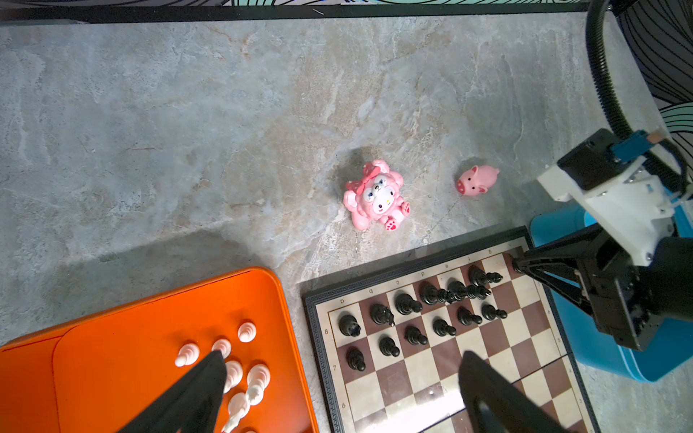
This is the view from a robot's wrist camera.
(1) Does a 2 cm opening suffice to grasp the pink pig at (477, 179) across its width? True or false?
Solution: false
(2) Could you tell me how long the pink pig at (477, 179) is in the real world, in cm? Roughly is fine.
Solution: 5
